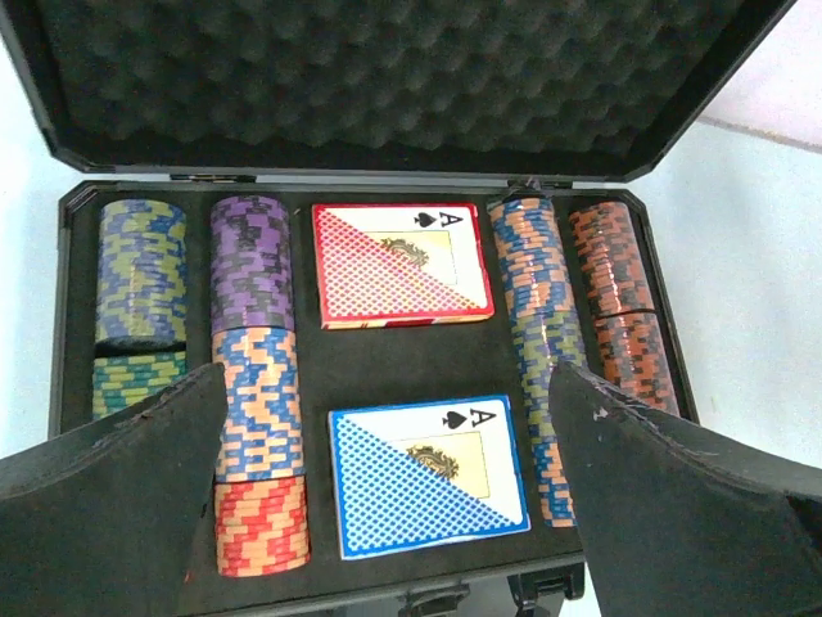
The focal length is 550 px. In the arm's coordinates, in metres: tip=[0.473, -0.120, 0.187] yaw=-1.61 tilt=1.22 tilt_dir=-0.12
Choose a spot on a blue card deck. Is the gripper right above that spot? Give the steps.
Blue card deck: pixel (423, 456)
Where the gripper would land: (331, 431)
Offset right in the image ≈ 0.043 m
Offset up in the image ≈ -0.010 m
Image right, in the arm's axes = (cos(yaw), sin(yaw)) = (cos(-1.61), sin(-1.61)) = (-0.039, -0.999)
Image up, in the arm's axes = (-sin(yaw), cos(yaw)) = (0.999, -0.039)
Move = offset right × image right + offset up × image up = 0.043 × (-0.039, -0.999) + (-0.010) × (0.999, -0.039) = (-0.012, -0.043) m
Target = tip + move = (0.473, -0.120) + (-0.012, -0.043) = (0.461, -0.163) m
Length of the move = √((-0.012)² + (-0.043)²) = 0.045 m
Lined up (within 0.02 m)? 0.045 ≥ 0.02, so no
